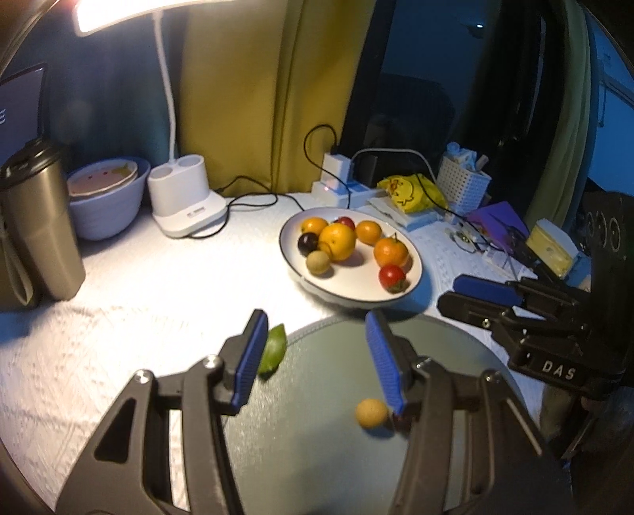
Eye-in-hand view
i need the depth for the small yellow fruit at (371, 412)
Its depth is about 5.6 in.
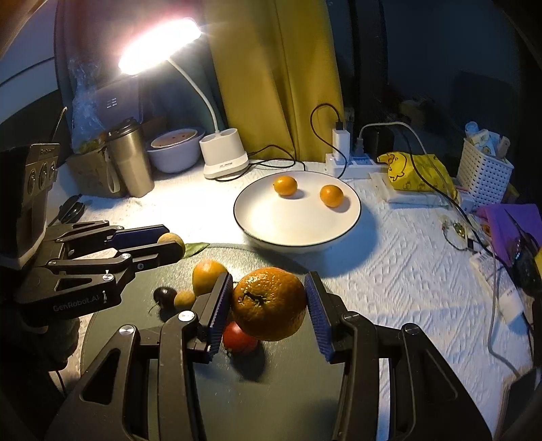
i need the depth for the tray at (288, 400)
Its depth is about 4.8 in.
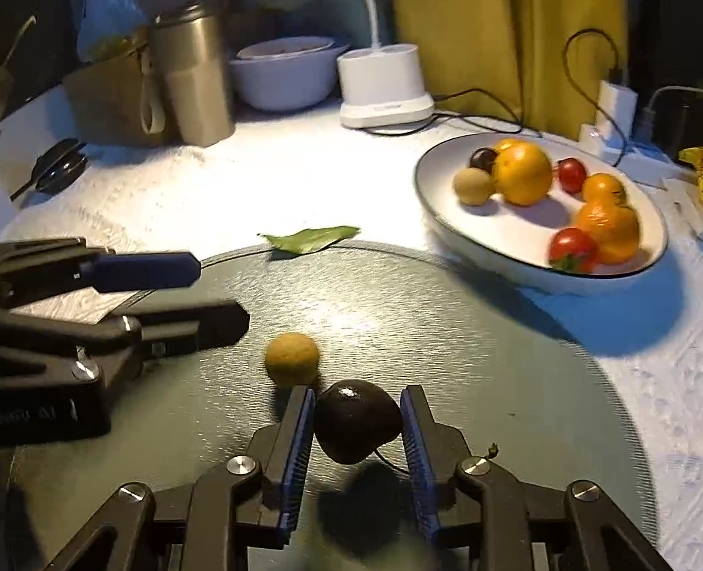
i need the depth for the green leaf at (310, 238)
Its depth is about 9.2 in.
